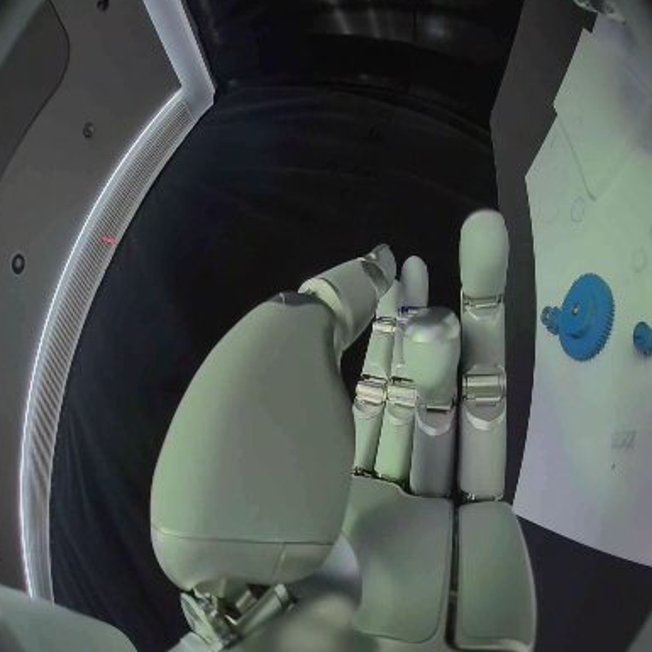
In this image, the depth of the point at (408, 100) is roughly 776 millimeters.
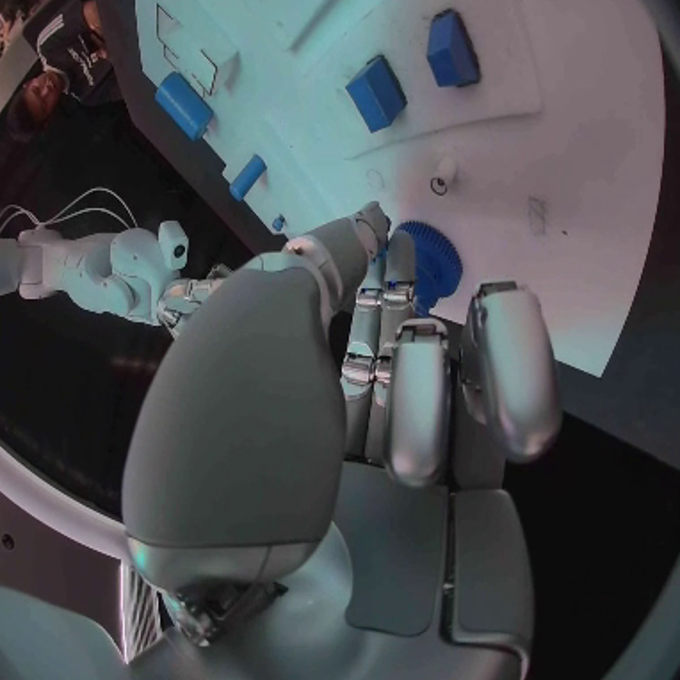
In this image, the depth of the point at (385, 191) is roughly 151 millimeters.
